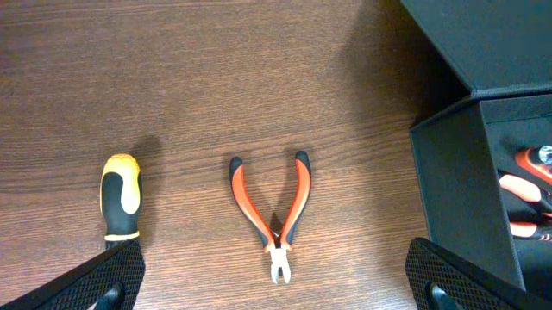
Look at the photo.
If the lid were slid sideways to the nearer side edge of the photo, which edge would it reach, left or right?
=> Right.
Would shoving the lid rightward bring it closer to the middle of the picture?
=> No.
